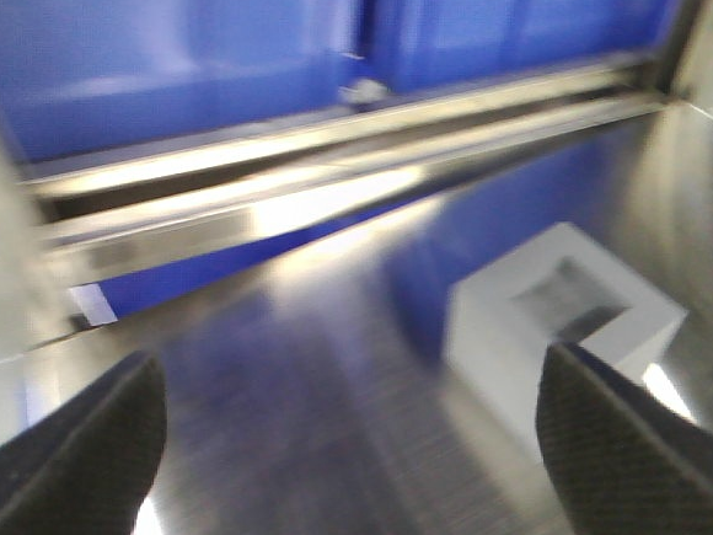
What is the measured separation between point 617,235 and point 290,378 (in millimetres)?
280

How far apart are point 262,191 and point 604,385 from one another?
396 mm

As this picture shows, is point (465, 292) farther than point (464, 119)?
No

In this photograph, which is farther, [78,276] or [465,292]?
[78,276]

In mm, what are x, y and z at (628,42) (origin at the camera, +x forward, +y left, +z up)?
(626, -282, 233)

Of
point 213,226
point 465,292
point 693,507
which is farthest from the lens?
point 213,226

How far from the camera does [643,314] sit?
0.338 meters

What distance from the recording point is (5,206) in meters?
0.375

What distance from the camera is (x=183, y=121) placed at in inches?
19.02

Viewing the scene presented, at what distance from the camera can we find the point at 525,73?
0.593 m

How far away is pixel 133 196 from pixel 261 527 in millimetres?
247

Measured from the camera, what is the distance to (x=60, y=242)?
0.418 meters

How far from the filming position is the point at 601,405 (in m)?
0.098

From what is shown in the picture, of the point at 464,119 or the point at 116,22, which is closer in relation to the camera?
the point at 116,22

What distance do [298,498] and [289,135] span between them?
265 mm

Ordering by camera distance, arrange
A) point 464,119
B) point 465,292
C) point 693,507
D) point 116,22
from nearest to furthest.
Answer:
point 693,507 < point 465,292 < point 116,22 < point 464,119

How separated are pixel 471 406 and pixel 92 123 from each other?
337 mm

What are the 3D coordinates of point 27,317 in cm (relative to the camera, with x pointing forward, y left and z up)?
(42.9, 22.9, -3.5)

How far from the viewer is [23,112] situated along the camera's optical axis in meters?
0.422

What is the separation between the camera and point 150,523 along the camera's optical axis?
13.89 inches

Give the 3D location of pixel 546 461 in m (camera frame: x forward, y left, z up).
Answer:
(0.121, -0.037, -0.038)

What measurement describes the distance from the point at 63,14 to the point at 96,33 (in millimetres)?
23

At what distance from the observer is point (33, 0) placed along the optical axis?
371mm
